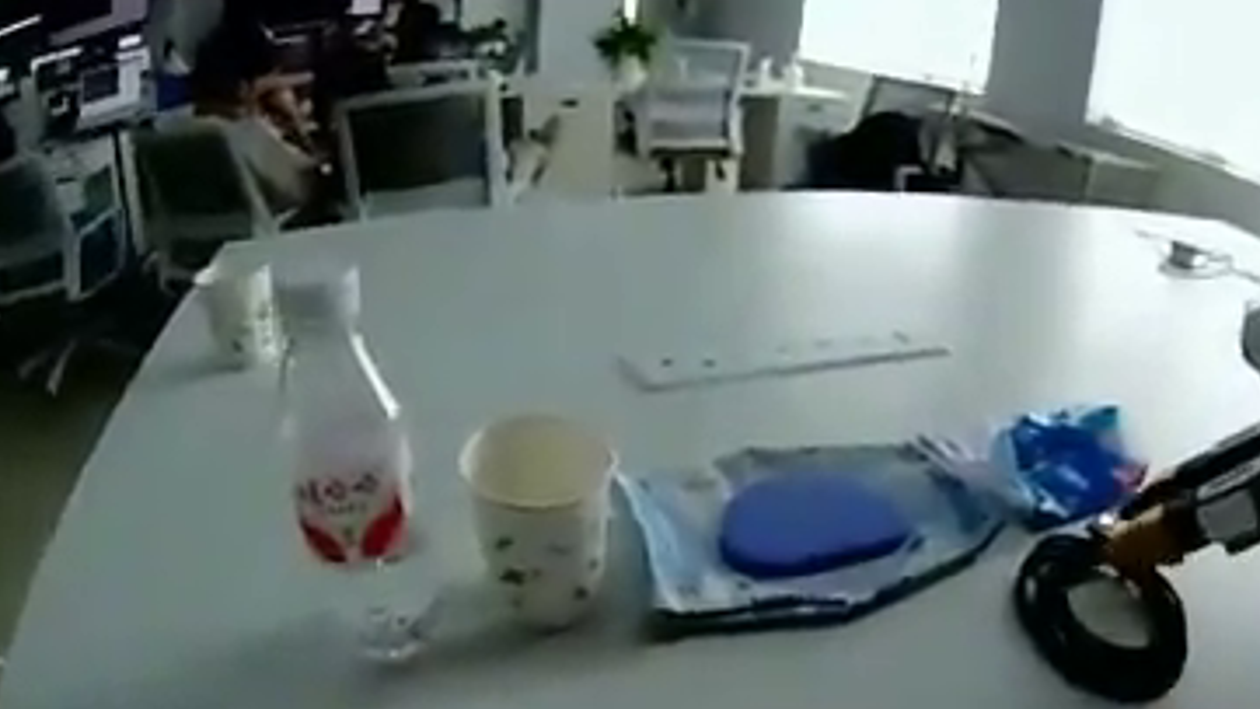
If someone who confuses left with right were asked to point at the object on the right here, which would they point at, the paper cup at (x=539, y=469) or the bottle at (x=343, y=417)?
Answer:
The bottle.
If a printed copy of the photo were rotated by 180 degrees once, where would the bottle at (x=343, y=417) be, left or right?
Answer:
Right.
